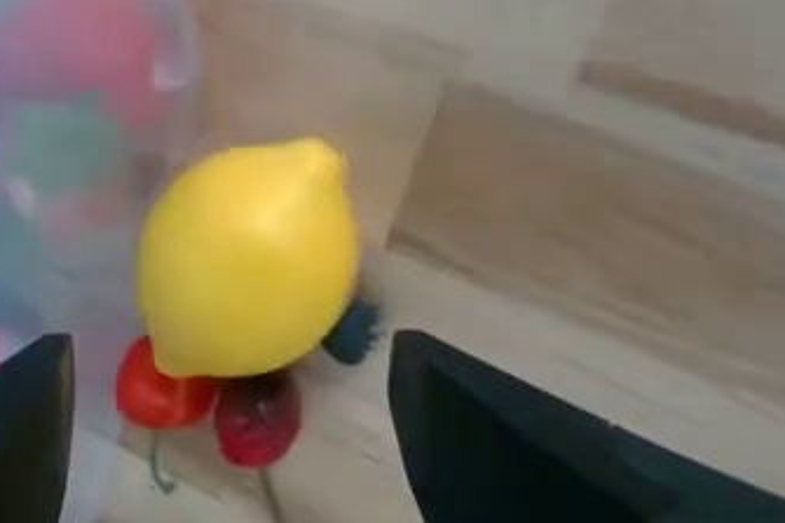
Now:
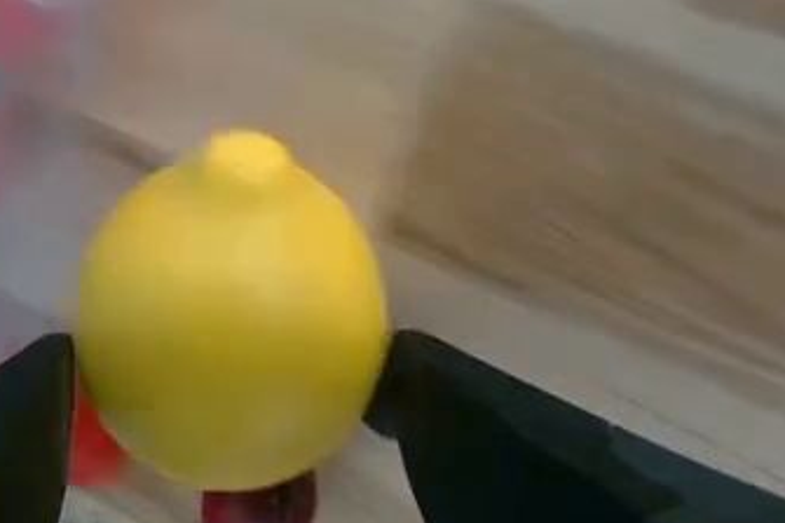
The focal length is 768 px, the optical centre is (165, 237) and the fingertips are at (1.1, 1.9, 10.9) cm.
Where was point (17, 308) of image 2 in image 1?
[115, 316]
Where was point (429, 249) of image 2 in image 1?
[416, 251]
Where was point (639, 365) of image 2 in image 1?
[568, 332]
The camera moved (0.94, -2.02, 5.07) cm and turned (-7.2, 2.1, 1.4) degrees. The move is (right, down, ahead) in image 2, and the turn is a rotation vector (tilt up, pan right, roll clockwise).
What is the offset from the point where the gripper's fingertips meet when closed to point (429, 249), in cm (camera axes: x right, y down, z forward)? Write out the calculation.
Same point in image 1: (416, 251)
Lens distortion: small
Without the rotation = (416, 251) rotated by (7.2, -2.1, -1.4) degrees = (386, 149)
Parallax in y = 149 - 249 = -100 px
Pixels from centre = 149 - 237 = -88 px
Depth = (focal length × move down - pixels from centre × move ahead) / parallax = (768 × (-2.02) - (-88) × 5.07) / (-100) = (-1551.36 - (-446.16)) / (-100) = -1105.2 / (-100) = 11.1 cm
Right of the camera = (x - centre x) × depth / focal length = (429 - 165) × 11.1 / 768 = 3.8 cm
Down from the camera = (y - centre y) × depth / focal length = (249 - 237) × 11.1 / 768 = 0.2 cm
Offset = (right, down, depth) - fingertips = (3.8, 0.2, 11.1) - (1.1, 1.9, 10.9) = (2.7, -1.7, 0.2) cm
Between the fingers? maybe
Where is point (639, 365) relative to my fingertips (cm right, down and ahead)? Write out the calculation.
Same point in image 1: (568, 332)
Lens distortion: small
Without the rotation = (568, 332) rotated by (7.2, -2.1, -1.4) degrees = (531, 225)
Parallax in y = 225 - 365 = -140 px
Pixels from centre = 225 - 237 = -12 px
Depth = (focal length × move down - pixels from centre × move ahead) / parallax = (768 × (-2.02) - (-12) × 5.07) / (-140) = (-1551.36 - (-60.84)) / (-140) = -1490.52 / (-140) = 10.6 cm
Right of the camera = (x - centre x) × depth / focal length = (639 - 165) × 10.6 / 768 = 6.5 cm
Down from the camera = (y - centre y) × depth / focal length = (365 - 237) × 10.6 / 768 = 1.8 cm
Offset = (right, down, depth) - fingertips = (6.5, 1.8, 10.6) - (1.1, 1.9, 10.9) = (5.4, -0.1, -0.3) cm
Between the fingers? no
